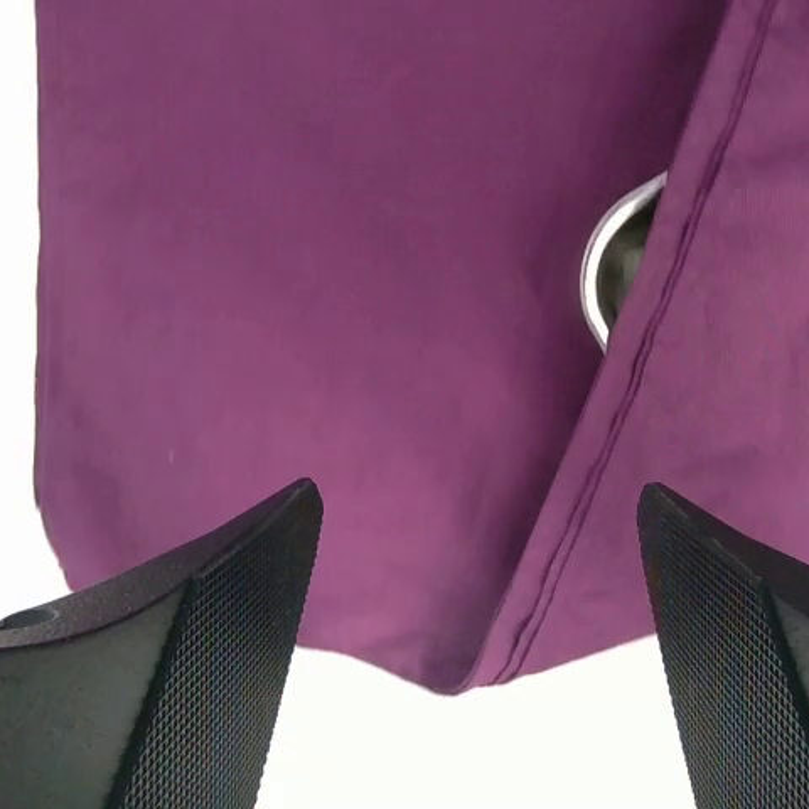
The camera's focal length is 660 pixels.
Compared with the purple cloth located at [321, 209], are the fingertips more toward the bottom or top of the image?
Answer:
Bottom
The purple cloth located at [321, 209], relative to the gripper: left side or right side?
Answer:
Left
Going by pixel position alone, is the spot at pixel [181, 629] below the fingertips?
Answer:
Yes
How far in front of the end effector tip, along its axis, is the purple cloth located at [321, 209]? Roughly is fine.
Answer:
0.14 m
